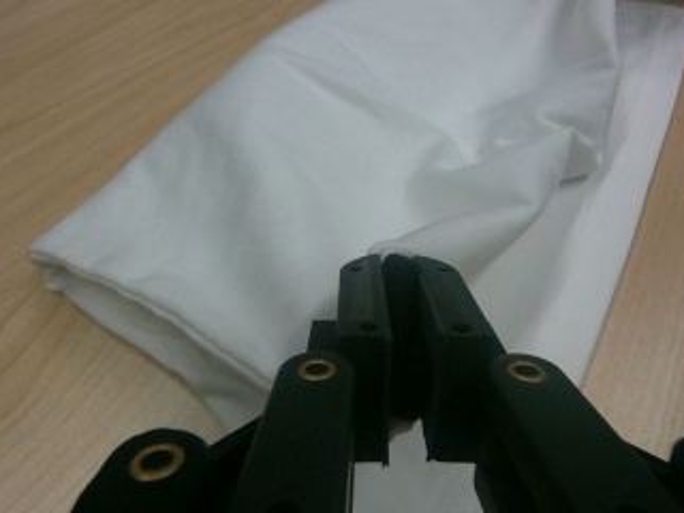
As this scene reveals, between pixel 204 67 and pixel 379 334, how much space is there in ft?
0.783

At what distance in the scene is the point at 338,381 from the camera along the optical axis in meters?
0.066

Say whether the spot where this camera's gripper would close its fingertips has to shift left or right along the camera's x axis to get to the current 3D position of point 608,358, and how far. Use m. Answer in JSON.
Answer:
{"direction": "right", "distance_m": 0.078}

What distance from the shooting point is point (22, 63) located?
26.9 cm

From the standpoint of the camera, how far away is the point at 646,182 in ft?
0.666

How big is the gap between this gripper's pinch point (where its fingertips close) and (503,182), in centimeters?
6.4

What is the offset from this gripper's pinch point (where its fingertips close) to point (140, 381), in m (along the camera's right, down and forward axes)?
(-0.077, 0.033, 0.037)

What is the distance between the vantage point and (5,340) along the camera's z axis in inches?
6.32

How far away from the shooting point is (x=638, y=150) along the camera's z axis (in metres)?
0.215

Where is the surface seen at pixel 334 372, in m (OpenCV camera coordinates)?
(-0.001, 0.017, 0.068)

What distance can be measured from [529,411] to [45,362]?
0.157m

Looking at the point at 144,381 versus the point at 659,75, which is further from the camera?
the point at 659,75

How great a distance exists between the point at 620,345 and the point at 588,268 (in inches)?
1.23

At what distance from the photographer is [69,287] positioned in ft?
0.544

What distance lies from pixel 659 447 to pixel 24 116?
304 millimetres

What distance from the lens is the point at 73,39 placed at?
28.5cm

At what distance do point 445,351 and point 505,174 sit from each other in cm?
9.8

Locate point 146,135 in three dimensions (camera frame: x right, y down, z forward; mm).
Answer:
(-95, -59, 227)

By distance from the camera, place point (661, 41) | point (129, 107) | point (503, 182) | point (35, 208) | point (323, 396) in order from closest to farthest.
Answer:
1. point (323, 396)
2. point (503, 182)
3. point (35, 208)
4. point (129, 107)
5. point (661, 41)

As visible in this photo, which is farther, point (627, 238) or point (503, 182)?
point (627, 238)

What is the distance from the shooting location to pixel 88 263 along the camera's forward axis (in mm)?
137

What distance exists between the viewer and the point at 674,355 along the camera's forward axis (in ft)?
0.504

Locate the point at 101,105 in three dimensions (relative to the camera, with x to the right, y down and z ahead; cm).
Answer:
(-12.5, -7.8, 24.2)

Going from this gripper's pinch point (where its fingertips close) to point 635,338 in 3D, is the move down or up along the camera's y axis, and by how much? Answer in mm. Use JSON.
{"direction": "down", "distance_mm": 21}

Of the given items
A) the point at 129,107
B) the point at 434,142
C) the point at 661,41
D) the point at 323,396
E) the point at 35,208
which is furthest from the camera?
the point at 661,41

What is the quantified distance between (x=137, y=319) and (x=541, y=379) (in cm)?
13.1

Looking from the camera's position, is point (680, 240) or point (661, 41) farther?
point (661, 41)
